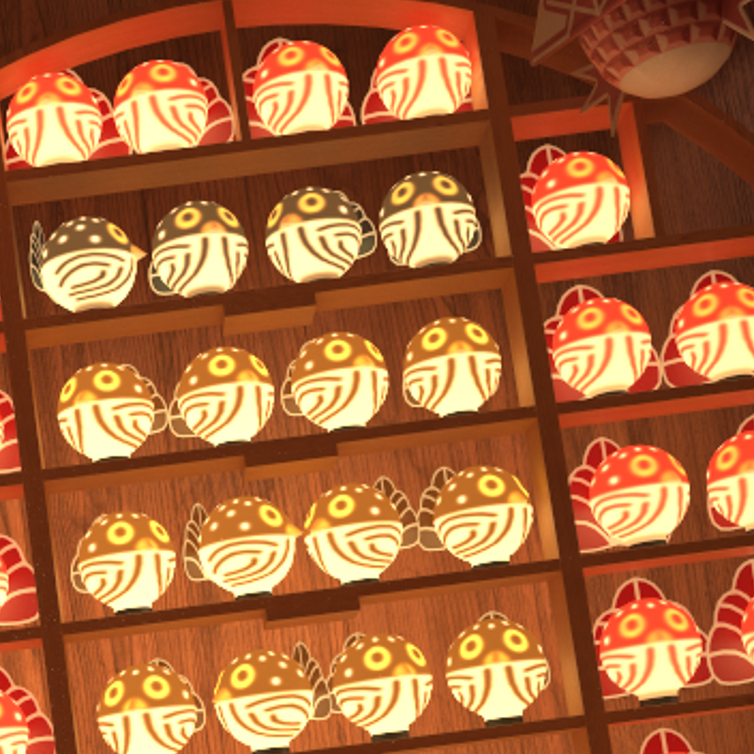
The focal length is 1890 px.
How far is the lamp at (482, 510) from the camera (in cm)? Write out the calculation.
Opposite edges: (418, 514), (534, 514)
Real size: about 16.5 cm
Size in pixels = 534 - 418 = 116 px
Depth = focal length * real size / size in pixels = 1890 * 16.5 / 116 = 268.8 cm
